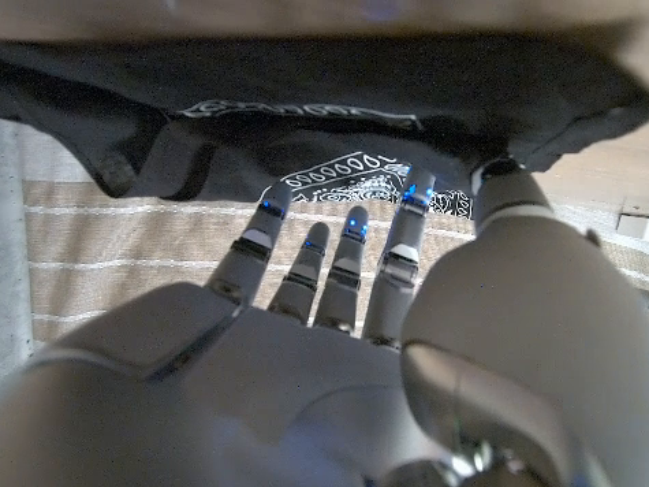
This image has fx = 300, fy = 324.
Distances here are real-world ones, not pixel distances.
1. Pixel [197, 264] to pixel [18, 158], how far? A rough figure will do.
379 millimeters
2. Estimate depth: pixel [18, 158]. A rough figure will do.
712 millimeters
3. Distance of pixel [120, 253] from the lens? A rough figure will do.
726 millimeters
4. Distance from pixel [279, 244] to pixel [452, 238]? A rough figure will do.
384 millimeters
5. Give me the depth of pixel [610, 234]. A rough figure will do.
625 millimeters
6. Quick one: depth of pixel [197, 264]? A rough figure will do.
711 millimeters
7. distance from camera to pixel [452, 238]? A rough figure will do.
645 millimeters
